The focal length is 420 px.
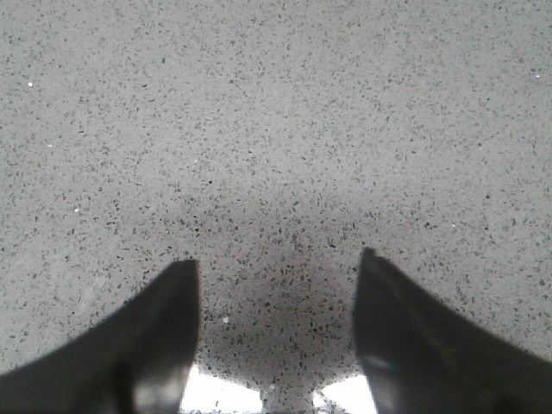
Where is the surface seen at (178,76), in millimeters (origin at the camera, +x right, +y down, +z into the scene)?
(-65, -74, 281)

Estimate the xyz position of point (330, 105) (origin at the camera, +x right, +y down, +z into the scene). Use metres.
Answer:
(0.035, -0.054, 0.273)

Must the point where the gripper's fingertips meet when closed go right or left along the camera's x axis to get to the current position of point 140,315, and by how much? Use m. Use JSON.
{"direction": "left", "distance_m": 0.026}

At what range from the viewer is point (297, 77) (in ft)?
0.92

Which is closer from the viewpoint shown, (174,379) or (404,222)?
(174,379)

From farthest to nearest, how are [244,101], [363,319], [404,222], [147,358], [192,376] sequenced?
[244,101]
[404,222]
[192,376]
[363,319]
[147,358]

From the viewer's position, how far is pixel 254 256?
0.25 metres

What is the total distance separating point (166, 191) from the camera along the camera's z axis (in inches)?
10.16

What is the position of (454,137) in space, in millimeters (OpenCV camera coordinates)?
(110, -32, 266)

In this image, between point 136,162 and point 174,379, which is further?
point 136,162

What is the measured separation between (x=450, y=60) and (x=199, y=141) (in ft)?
0.56

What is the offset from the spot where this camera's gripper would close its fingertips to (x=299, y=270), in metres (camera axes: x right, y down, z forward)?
(0.014, 0.013, 0.128)

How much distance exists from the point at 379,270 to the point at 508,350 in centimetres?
3.6

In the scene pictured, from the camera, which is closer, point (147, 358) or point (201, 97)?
point (147, 358)

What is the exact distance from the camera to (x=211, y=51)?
28.6cm

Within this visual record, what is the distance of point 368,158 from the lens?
0.862 feet

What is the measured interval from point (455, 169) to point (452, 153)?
10 millimetres

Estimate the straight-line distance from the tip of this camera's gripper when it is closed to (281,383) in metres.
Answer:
0.13

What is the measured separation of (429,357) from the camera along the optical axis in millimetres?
69

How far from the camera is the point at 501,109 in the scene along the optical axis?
27.1 centimetres

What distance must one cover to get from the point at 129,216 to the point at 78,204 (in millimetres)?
32

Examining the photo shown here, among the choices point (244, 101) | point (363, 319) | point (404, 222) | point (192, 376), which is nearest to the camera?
point (363, 319)

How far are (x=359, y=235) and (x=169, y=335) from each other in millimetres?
176

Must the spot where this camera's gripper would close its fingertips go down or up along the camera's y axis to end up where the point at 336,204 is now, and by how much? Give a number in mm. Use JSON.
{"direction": "up", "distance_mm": 24}

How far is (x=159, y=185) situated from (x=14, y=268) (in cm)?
9.3

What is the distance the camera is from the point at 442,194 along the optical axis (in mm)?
256

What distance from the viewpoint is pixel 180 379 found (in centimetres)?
9.8
